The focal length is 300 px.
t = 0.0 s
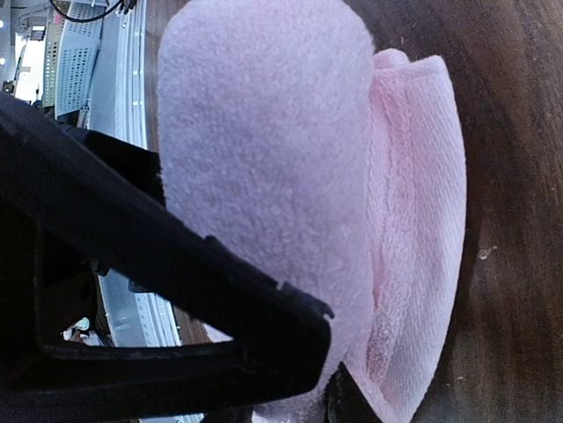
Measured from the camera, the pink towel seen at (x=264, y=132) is 59 millimetres away.
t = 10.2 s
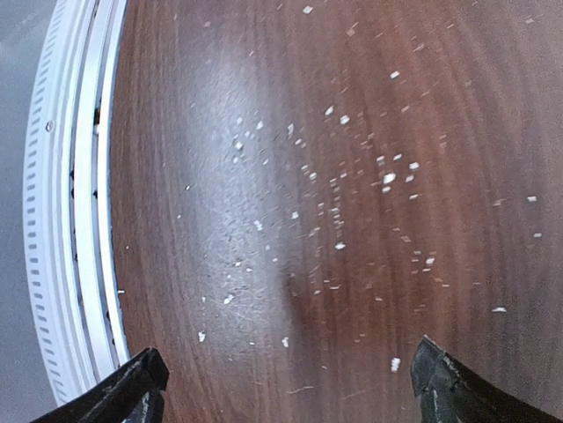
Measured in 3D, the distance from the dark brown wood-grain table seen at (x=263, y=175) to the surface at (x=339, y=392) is 133 millimetres.
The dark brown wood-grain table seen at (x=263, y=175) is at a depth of 165 millimetres.
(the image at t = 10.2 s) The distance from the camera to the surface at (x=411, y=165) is 149 millimetres.
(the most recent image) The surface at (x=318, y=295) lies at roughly 156 millimetres from the camera.
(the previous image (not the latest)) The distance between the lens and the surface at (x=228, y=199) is 62 millimetres.
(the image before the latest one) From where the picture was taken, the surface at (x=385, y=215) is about 83 millimetres away.
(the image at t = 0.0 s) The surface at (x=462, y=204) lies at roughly 72 millimetres from the camera.
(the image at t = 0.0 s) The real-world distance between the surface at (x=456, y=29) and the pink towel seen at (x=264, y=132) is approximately 68 millimetres.
